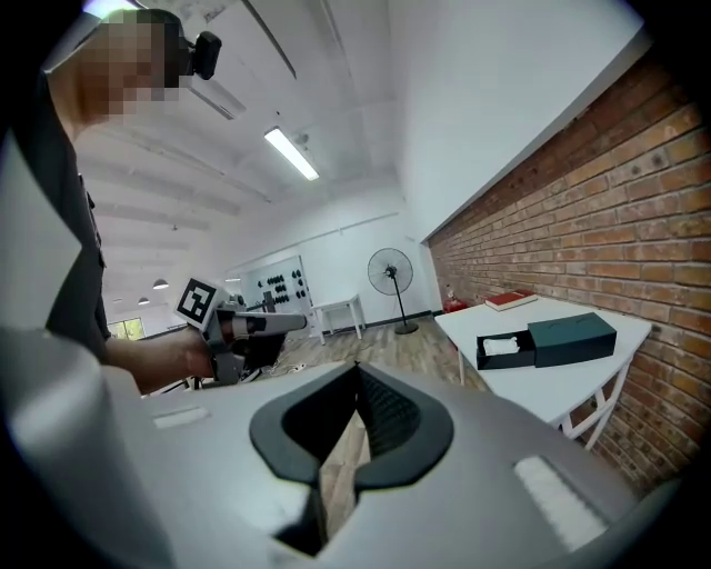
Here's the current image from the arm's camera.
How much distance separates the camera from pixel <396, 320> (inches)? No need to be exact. 129 in.
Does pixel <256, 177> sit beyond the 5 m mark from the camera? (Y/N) N.
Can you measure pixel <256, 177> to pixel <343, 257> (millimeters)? 2395 mm.
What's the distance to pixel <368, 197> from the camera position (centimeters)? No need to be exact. 318 cm.
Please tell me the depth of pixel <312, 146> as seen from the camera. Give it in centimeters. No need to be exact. 214 cm.
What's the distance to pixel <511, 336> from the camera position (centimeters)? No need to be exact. 42 cm.
